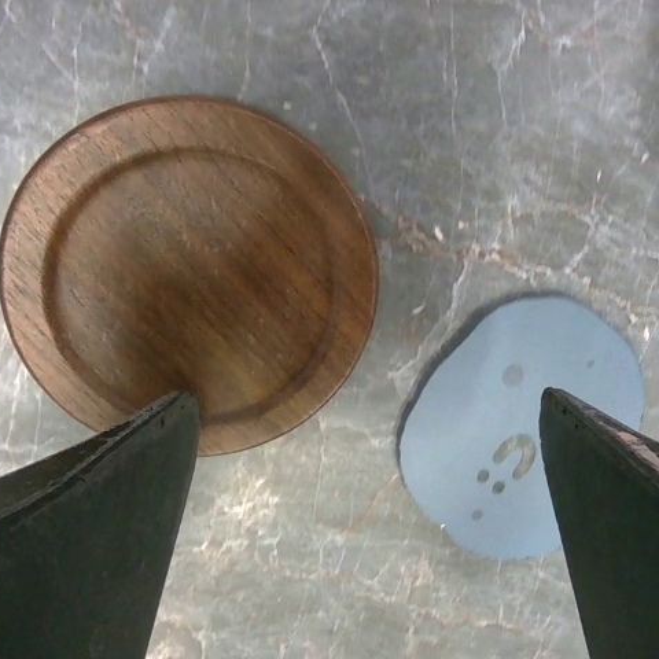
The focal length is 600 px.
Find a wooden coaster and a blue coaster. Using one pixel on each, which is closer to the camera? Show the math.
Wooden coaster: pixel (187, 250), depth ≈ 14.3 cm
Blue coaster: pixel (540, 346), depth ≈ 17.9 cm
Compare the depths: 14.3 < 17.9
Answer: wooden coaster
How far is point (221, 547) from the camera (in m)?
0.173
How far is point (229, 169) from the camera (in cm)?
14.1
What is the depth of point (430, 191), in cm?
16.0
